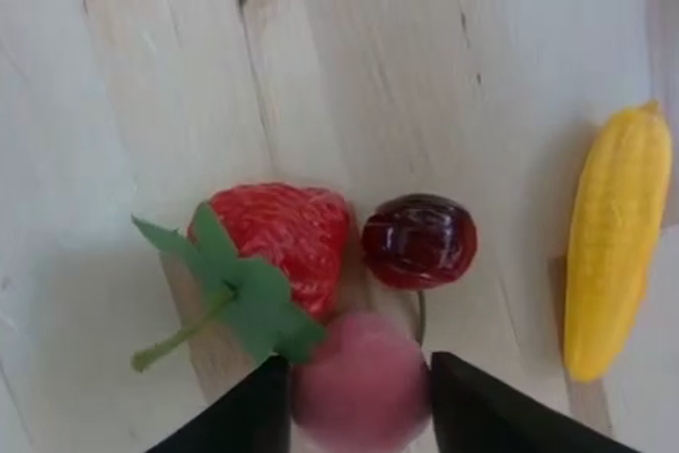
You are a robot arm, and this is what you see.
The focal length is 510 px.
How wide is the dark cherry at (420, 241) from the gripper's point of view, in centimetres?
About 2.4 centimetres.
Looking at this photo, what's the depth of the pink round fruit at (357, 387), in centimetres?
It's 9.9 centimetres away.
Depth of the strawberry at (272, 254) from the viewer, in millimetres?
Estimated at 90 millimetres.
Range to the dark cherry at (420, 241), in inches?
4.0 inches or so.
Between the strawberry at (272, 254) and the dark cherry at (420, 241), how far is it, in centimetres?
roughly 3.1 centimetres
